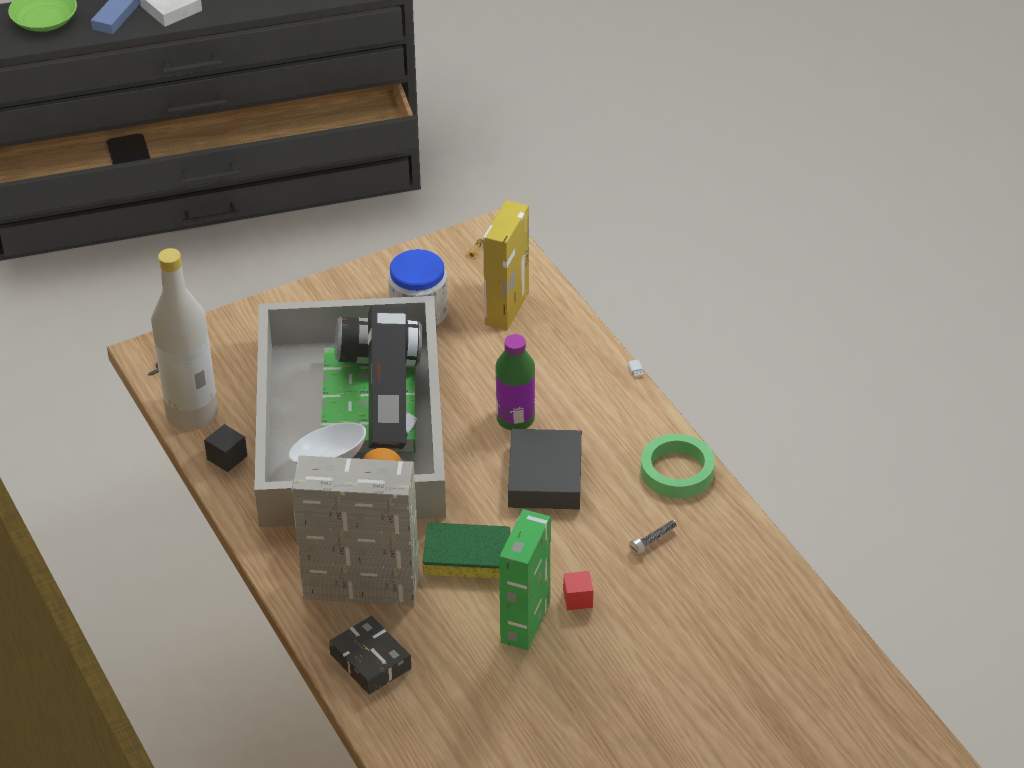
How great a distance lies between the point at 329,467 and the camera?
9.765 ft

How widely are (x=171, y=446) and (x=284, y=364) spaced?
0.738 feet

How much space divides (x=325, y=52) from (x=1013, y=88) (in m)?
1.529

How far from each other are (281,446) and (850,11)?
2339mm

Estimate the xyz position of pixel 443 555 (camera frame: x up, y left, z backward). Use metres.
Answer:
(-0.232, 0.093, -3.118)

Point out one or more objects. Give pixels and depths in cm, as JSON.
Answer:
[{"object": "bottle", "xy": [515, 385], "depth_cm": 326.5}, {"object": "box", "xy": [356, 529], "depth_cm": 299.3}]

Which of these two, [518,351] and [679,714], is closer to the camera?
[679,714]

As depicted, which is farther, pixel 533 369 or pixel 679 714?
pixel 533 369

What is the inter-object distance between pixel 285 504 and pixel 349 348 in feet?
0.915

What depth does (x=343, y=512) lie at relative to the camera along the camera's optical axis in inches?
117.01

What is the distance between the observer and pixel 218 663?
3822 mm

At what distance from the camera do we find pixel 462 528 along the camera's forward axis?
3154 millimetres

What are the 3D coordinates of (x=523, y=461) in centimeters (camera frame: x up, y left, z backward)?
(-10.9, -1.6, -323.4)

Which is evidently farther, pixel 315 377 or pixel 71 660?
pixel 315 377

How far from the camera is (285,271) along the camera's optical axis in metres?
4.532

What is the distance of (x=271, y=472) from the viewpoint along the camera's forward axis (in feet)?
10.716

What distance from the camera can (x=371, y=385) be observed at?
3.241 metres

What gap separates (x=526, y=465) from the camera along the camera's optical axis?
3229 mm
